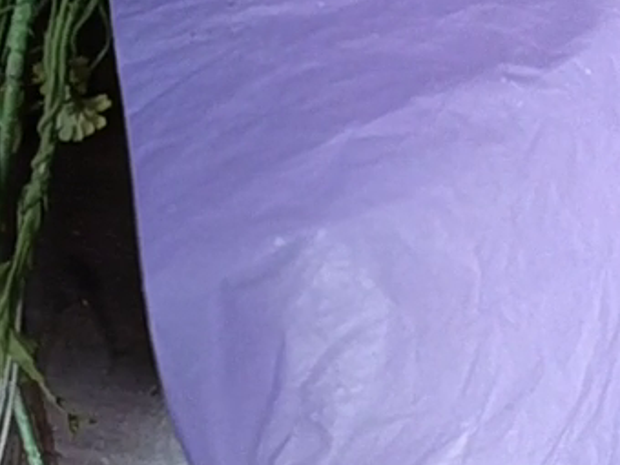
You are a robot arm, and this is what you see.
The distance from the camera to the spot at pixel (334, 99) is 7.3 inches.
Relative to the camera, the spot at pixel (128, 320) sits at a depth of 8.5 inches.
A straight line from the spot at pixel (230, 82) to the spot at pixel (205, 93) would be 0.3 inches long.
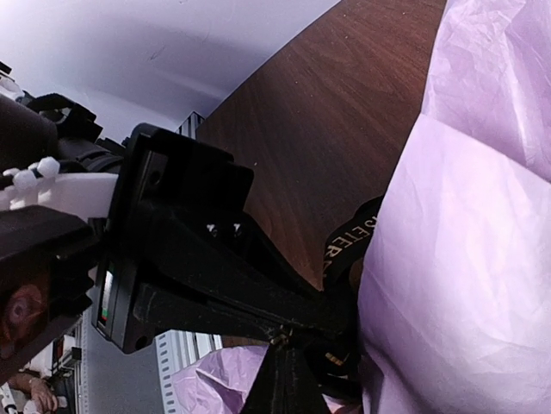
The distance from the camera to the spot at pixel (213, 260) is 3.8 inches.
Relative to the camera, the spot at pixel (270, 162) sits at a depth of 13.3 inches.
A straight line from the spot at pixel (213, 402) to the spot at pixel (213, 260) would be 4.9 inches long.
